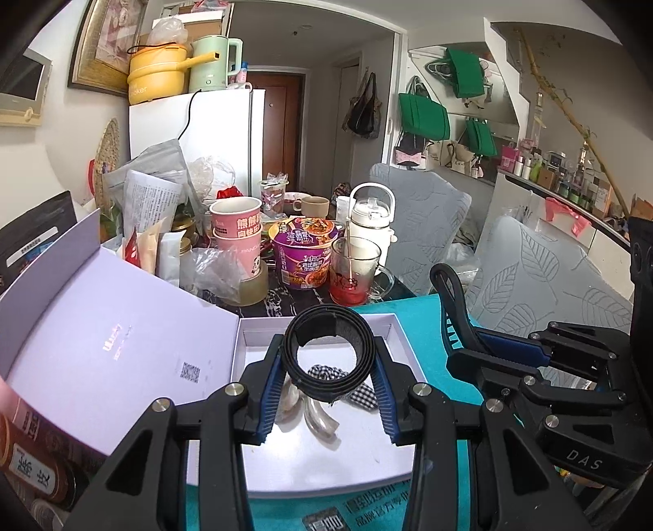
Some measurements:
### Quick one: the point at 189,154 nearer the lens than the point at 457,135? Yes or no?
Yes

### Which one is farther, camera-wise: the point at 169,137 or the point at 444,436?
The point at 169,137

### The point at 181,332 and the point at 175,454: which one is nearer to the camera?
The point at 175,454

